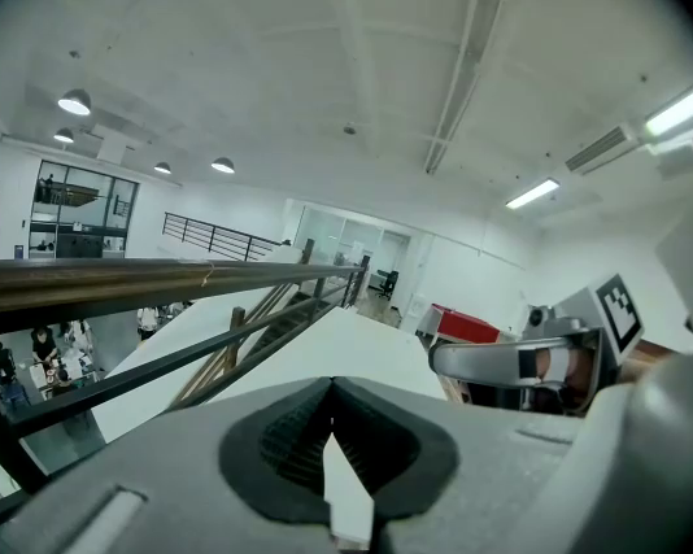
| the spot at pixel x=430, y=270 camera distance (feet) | 14 |
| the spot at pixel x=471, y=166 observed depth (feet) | 11 |
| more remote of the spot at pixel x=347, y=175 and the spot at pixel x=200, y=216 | spot at pixel x=200, y=216 |
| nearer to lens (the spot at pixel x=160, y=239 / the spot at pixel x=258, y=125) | spot at pixel x=258, y=125 |
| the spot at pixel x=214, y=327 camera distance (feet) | 8 |
